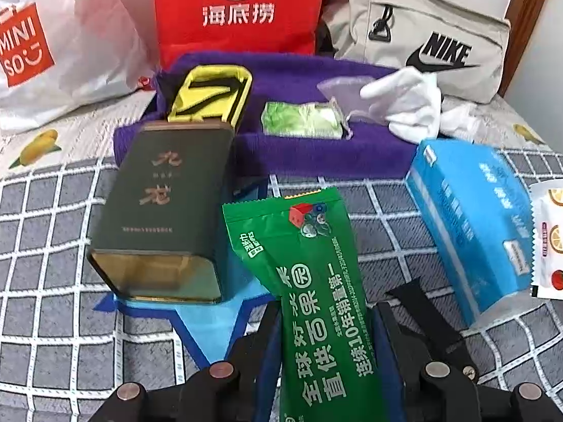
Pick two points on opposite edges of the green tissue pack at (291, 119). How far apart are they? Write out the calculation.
Actual size ≈ 7.7 cm
Opposite edges: (261, 119), (342, 120)
Size in the image = √((342 − 261)² + (120 − 119)²) = 81 px
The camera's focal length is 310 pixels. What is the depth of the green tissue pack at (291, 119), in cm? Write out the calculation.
Depth = focal length × actual size ÷ size in the image = 310 × 7.7 ÷ 81 = 29.5 cm
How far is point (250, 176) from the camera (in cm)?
26.7
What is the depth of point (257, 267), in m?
0.12
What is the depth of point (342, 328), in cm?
11.3
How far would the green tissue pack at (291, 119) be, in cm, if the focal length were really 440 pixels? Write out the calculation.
Depth = focal length × actual size ÷ size in the image = 440 × 7.7 ÷ 81 = 41.8 cm
